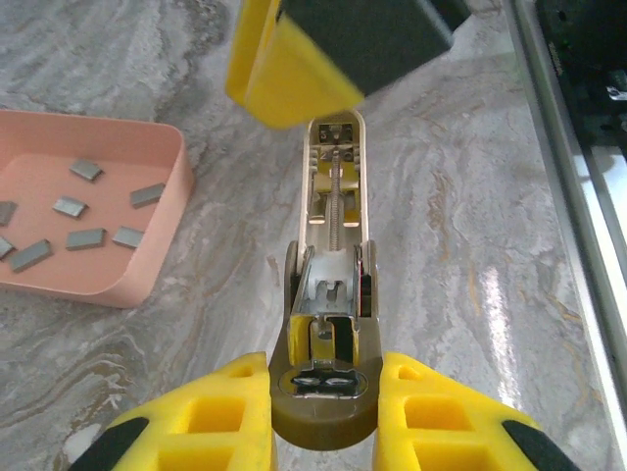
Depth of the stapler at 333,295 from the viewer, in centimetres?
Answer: Somewhere near 10.2 cm.
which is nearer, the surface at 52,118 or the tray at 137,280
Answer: I'd say the tray at 137,280.
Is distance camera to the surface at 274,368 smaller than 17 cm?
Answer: yes
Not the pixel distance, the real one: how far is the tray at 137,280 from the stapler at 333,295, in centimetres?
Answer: Straight line: 17.6 cm.
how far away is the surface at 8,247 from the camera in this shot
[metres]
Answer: The camera is 0.274 m from the surface at 8,247.
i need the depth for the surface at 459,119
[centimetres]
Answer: Its depth is about 32.0 cm.
